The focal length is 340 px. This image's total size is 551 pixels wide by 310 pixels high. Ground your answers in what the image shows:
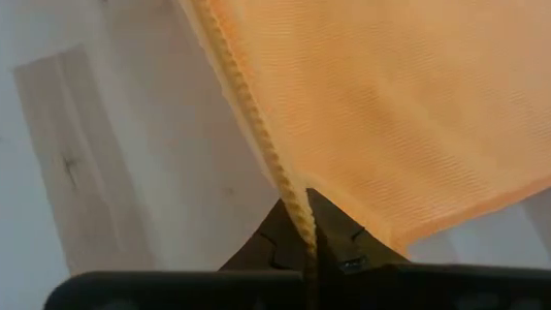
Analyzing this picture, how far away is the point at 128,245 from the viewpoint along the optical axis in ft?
0.521

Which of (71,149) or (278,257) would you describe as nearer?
(278,257)

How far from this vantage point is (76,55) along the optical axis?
17.0cm

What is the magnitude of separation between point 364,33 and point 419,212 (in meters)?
0.096

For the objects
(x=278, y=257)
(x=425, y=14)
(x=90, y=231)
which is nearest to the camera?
(x=278, y=257)

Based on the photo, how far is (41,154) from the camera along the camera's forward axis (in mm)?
161

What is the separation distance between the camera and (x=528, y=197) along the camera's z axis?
7.06 inches

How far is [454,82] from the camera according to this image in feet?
0.584

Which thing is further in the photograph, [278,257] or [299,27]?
[299,27]

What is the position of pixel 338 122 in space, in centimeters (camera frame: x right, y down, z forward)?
(3.2, -1.7, 17.2)

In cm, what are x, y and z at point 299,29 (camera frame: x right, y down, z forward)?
(1.3, -6.7, 17.6)

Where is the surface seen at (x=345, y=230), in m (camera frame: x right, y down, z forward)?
(0.016, 0.017, 0.077)

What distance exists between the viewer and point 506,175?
0.173 metres

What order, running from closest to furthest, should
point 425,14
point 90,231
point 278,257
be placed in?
point 278,257 < point 90,231 < point 425,14

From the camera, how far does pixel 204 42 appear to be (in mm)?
175

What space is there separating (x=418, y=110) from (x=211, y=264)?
12.9 centimetres

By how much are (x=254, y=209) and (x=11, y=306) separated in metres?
0.120

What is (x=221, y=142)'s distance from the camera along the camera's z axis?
170 mm

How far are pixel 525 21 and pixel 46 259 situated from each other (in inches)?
10.85

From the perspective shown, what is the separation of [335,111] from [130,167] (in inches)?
4.22

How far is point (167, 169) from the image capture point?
0.543 feet

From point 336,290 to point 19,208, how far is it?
16.2 centimetres
